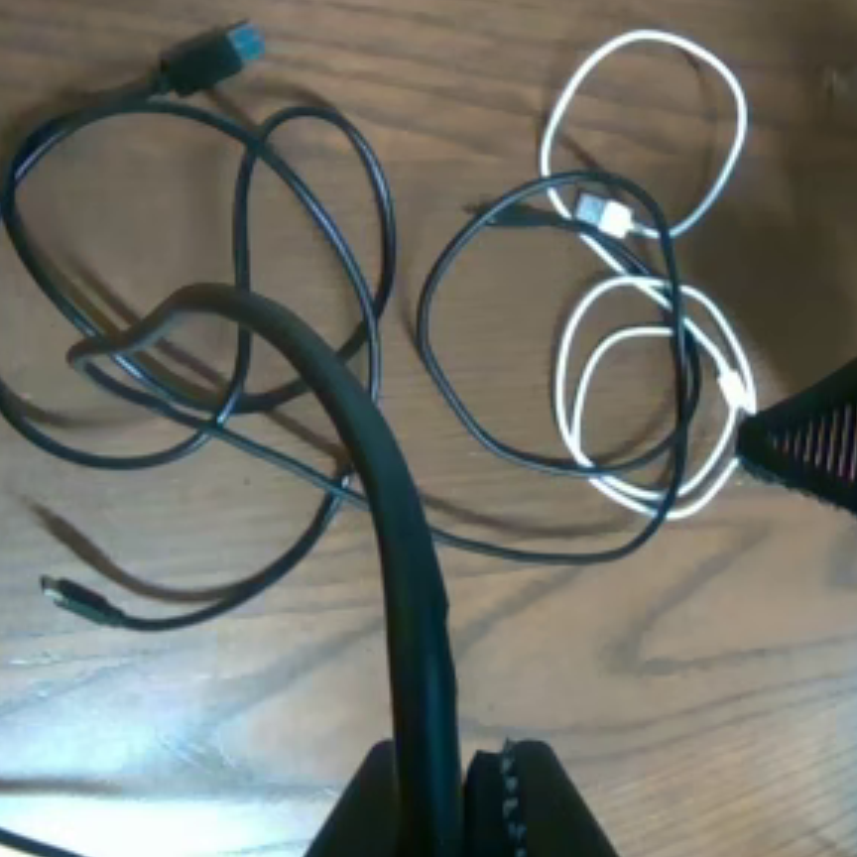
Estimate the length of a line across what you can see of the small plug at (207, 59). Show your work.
Real size ≈ 4.2 cm
Opposite edges: (165, 81), (260, 33)
Size in pixels = √((260 − 165)² + (81 − 33)²) = 106 px
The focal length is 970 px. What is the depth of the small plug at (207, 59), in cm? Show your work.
Distance from the camera = focal length × real size ÷ size in pixels = 970 × 4.2 ÷ 106 = 38.4 cm
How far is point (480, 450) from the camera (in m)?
0.411
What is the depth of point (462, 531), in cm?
40.6
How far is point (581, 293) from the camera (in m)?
0.435
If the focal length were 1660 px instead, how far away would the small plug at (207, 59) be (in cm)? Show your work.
Distance from the camera = focal length × real size ÷ size in pixels = 1660 × 4.2 ÷ 106 = 65.8 cm
